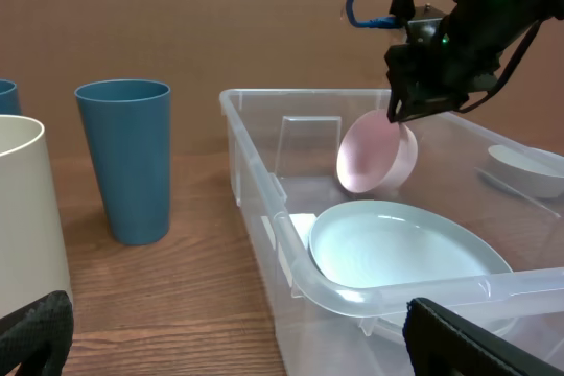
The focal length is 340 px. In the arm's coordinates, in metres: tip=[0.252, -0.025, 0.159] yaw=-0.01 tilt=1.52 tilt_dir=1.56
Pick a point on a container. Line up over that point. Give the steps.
Container: at (261, 198)
Going straight down, the gripper lands: below the picture
Offset right in the picture ≈ 0.018 m
Offset up in the picture ≈ 0.135 m
Picture right, in the arm's axes = (cos(yaw), sin(yaw)) = (cos(-0.01), sin(-0.01)) = (1.000, -0.010)
Picture up, in the arm's axes = (-sin(yaw), cos(yaw)) = (0.010, 1.000)
Move = offset right × picture right + offset up × picture up = 0.018 × (1.000, -0.010) + 0.135 × (0.010, 1.000) = (0.019, 0.135) m
Target = tip + move = (0.252, -0.025) + (0.019, 0.135) = (0.271, 0.110) m
Distance to move = √(0.019² + 0.135²) = 0.136 m
Lined up before the move (within 0.02 m)? 0.136 ≥ 0.02, so no
